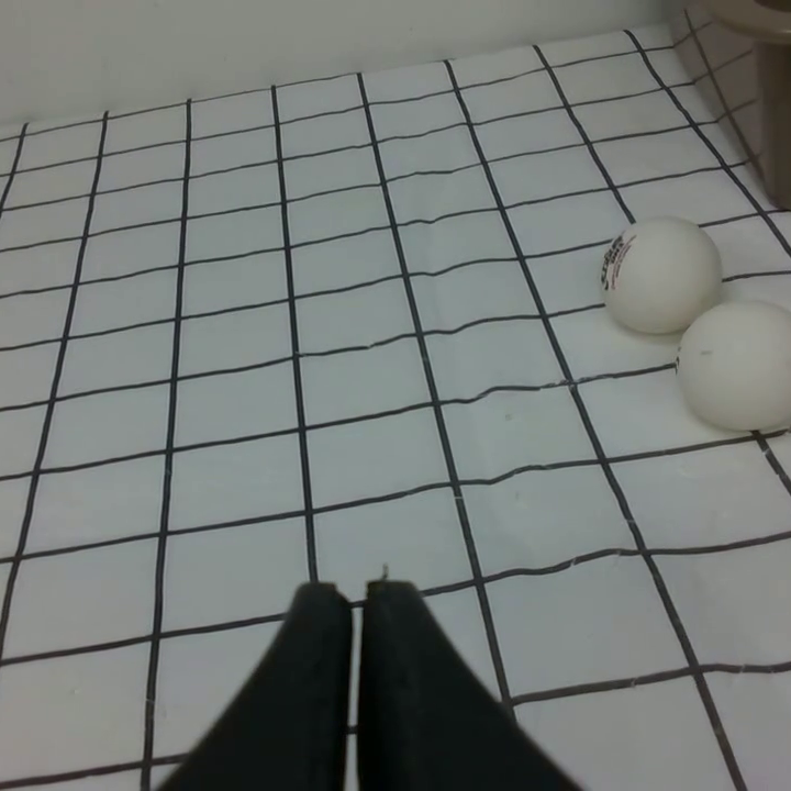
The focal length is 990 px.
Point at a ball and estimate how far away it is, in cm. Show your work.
Position in the image: (664, 256)
Edge pixels: (602, 275), (721, 275)
Size in the image = 721 - 602 = 119 px
Actual size ~ 4.0 cm
Depth = focal length * actual size / size in the image = 990 * 4.0 / 119 = 33.3 cm
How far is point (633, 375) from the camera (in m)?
0.35
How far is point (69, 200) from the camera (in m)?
0.50
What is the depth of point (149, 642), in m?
0.30
